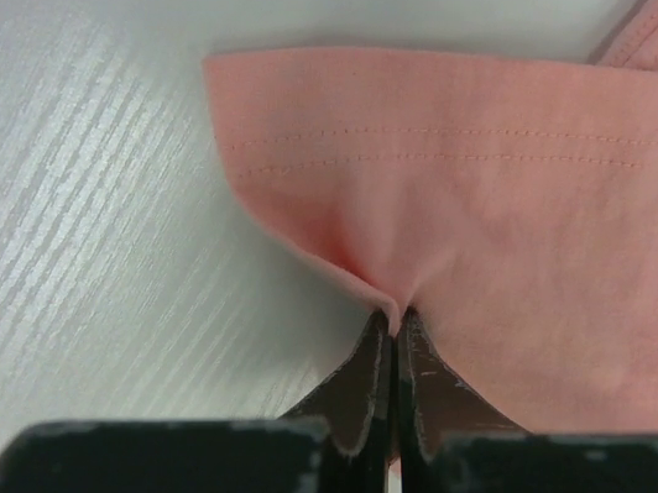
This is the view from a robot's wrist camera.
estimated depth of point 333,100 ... 13 centimetres
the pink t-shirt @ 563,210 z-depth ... 14 centimetres
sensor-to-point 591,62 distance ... 14 centimetres
